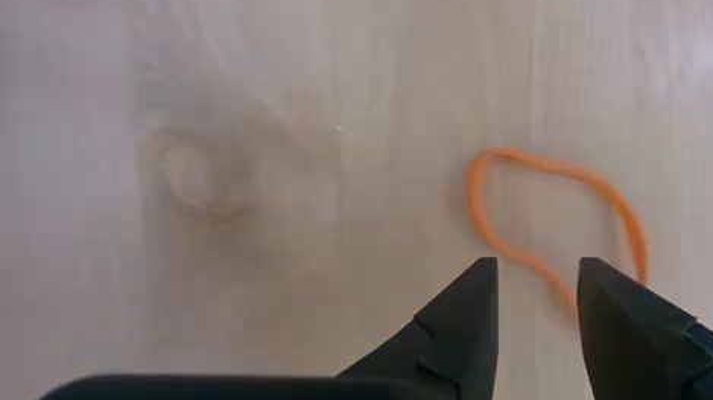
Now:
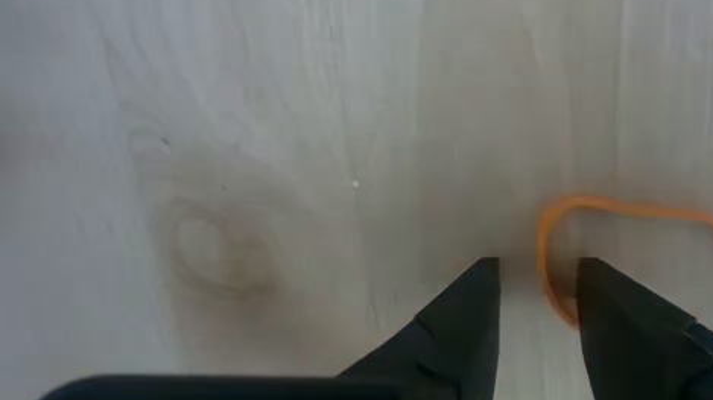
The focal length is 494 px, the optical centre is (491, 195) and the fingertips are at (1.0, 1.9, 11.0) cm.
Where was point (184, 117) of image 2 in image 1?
[193, 57]
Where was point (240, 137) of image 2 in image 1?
[243, 79]
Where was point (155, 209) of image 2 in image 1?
[148, 134]
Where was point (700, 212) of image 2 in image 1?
[578, 167]
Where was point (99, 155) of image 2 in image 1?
[101, 82]
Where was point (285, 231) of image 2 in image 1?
[271, 164]
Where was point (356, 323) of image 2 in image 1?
[324, 255]
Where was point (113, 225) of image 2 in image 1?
[101, 147]
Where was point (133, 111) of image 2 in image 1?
[143, 47]
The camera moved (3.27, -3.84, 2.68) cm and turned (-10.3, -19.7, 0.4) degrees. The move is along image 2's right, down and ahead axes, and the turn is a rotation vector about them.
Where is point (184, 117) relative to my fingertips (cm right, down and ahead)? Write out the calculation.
Same point in image 1: (193, 57)
Lens distortion: small
Corrected for the turn = (193, 57) rotated by (10.3, 19.7, -0.4) degrees = (379, -18)
Shift in x = 379 - 184 = 195 px
Pixels from centre = 379 - 491 = -112 px
Depth = (focal length * move right - pixels from centre * move ahead) / shift = (494 * 3.27 - (-112) * 2.68) / 195 = (1615.38 - (-300.16)) / 195 = 1915.54 / 195 = 9.8 cm
Right of the camera = (x - centre x) * depth / focal length = (184 - 491) * 9.8 / 494 = -6.1 cm
Down from the camera = (y - centre y) * depth / focal length = (117 - 195) * 9.8 / 494 = -1.5 cm
Offset = (right, down, depth) - fingertips = (-6.1, -1.5, 9.8) - (1.0, 1.9, 11.0) = (-7.1, -3.4, -1.2) cm
Between the fingers? no
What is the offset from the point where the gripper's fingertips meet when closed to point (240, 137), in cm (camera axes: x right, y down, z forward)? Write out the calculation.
Same point in image 1: (243, 79)
Lens distortion: small
Corrected for the turn = (243, 79) rotated by (10.3, 19.7, -0.4) degrees = (422, -2)
Shift in x = 422 - 240 = 182 px
Pixels from centre = 422 - 491 = -69 px
Depth = (focal length * move right - pixels from centre * move ahead) / shift = (494 * 3.27 - (-69) * 2.68) / 182 = (1615.38 - (-184.92)) / 182 = 1800.3 / 182 = 9.9 cm
Right of the camera = (x - centre x) * depth / focal length = (240 - 491) * 9.9 / 494 = -5.0 cm
Down from the camera = (y - centre y) * depth / focal length = (137 - 195) * 9.9 / 494 = -1.2 cm
Offset = (right, down, depth) - fingertips = (-5.0, -1.2, 9.9) - (1.0, 1.9, 11.0) = (-6.0, -3.1, -1.1) cm
Between the fingers? no
